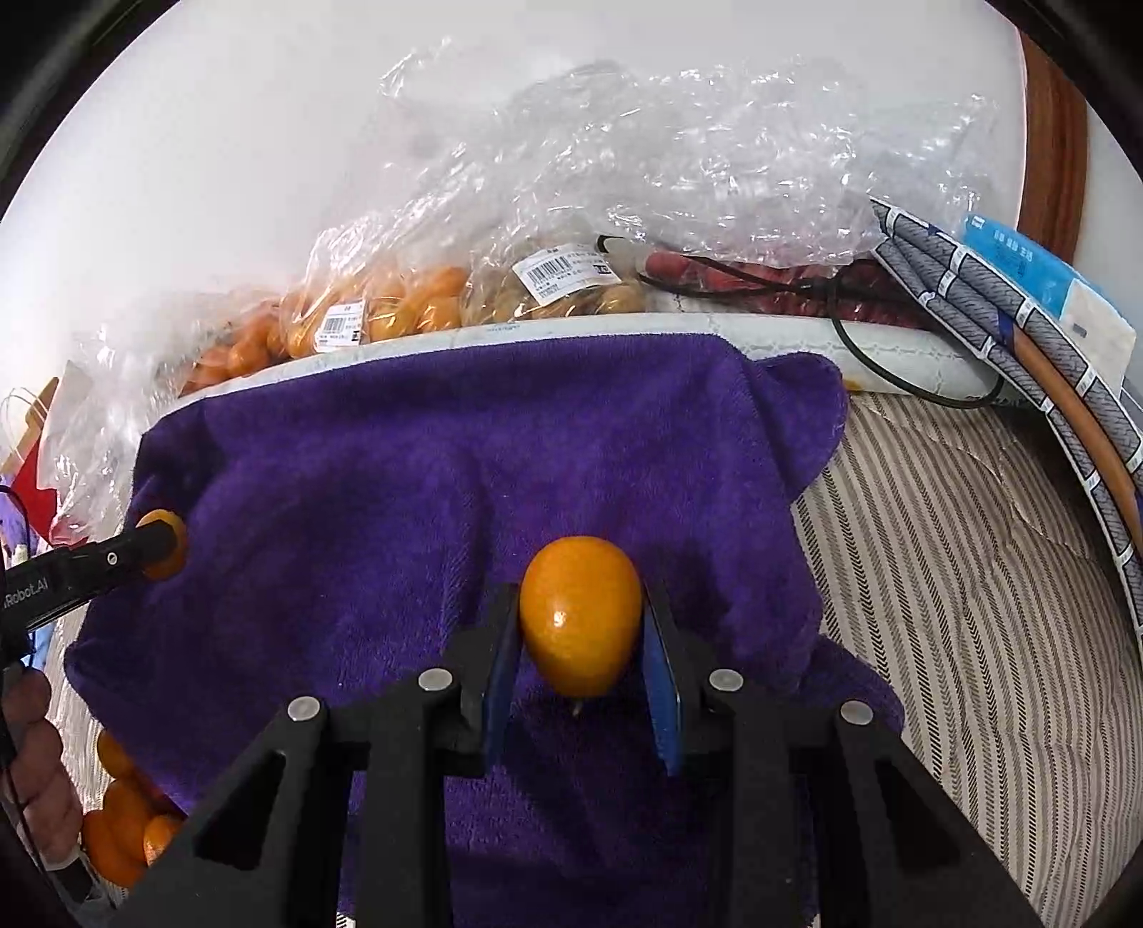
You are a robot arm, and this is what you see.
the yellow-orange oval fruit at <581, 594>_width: 2.9 cm.
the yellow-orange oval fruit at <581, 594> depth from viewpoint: 10.0 cm.
